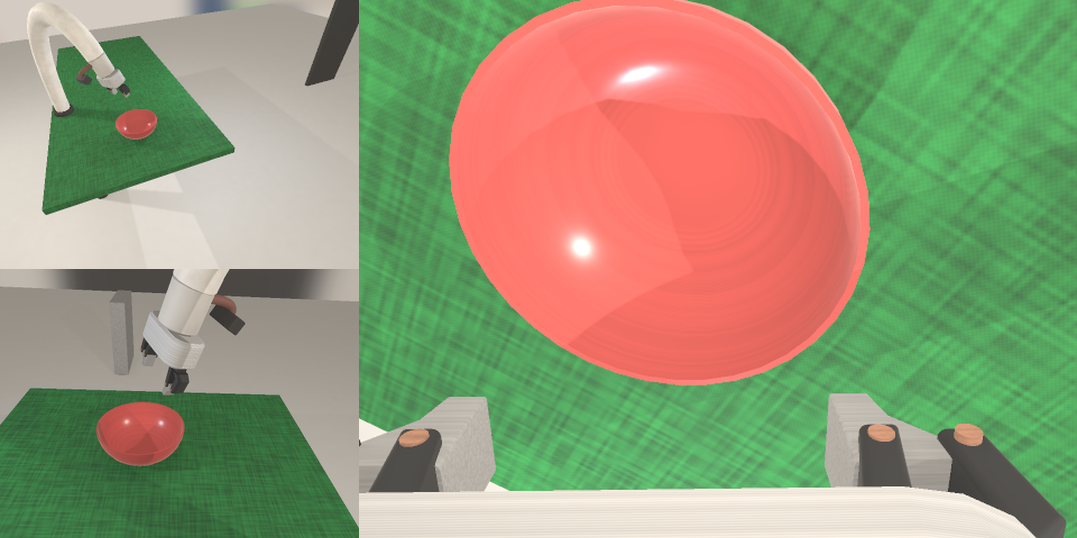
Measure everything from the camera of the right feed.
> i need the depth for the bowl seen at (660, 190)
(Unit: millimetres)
around 286 millimetres
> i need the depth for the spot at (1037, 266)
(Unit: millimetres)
around 276 millimetres
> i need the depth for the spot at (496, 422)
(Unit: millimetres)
around 411 millimetres
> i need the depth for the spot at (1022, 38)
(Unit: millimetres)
around 228 millimetres
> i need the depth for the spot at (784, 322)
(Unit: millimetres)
around 266 millimetres
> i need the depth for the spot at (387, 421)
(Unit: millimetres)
around 433 millimetres
